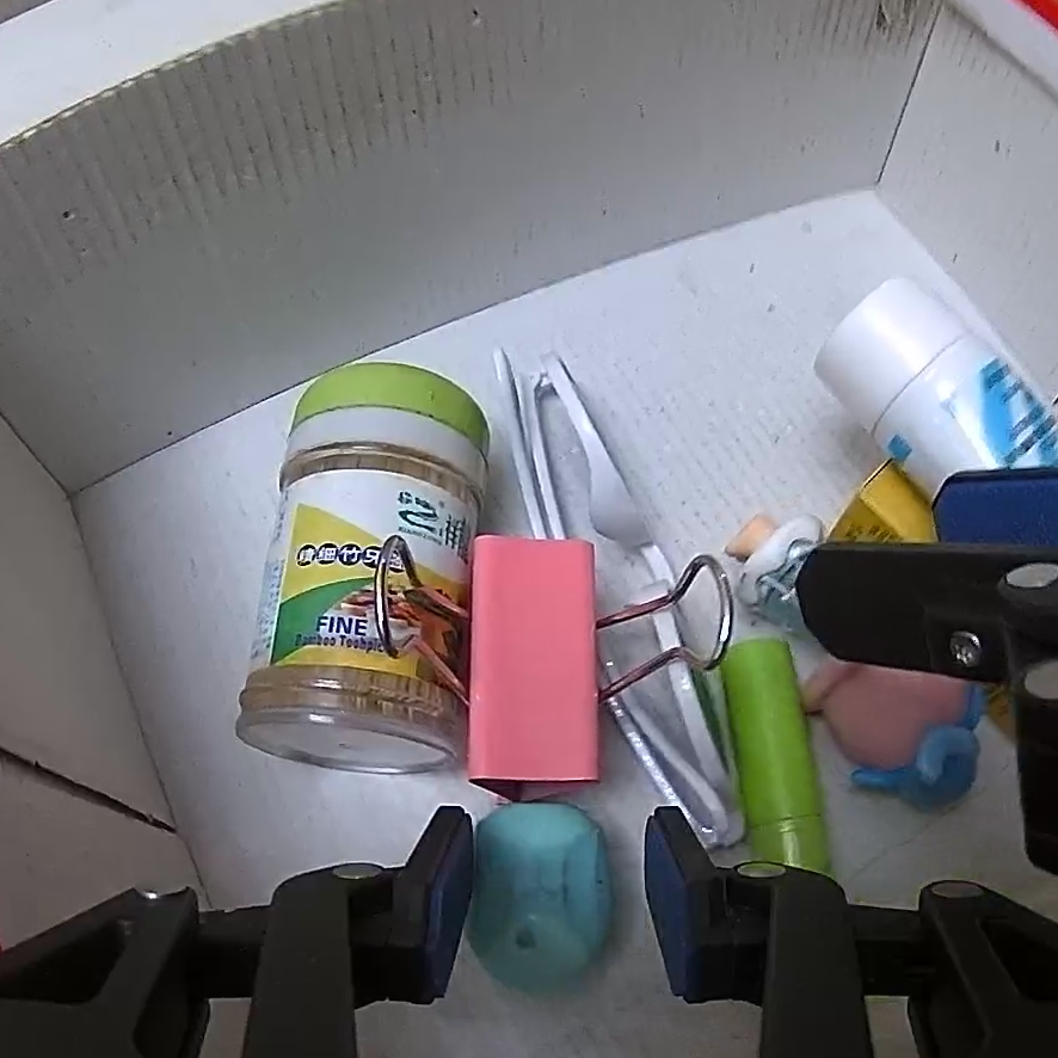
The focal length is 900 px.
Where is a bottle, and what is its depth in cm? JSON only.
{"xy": [936, 399], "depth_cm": 16.2}
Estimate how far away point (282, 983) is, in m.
0.075
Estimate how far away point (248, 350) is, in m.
0.209
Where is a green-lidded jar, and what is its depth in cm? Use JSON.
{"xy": [386, 453], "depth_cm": 17.3}
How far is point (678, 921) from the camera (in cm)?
10.6
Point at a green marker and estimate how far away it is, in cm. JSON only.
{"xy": [777, 770], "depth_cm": 18.0}
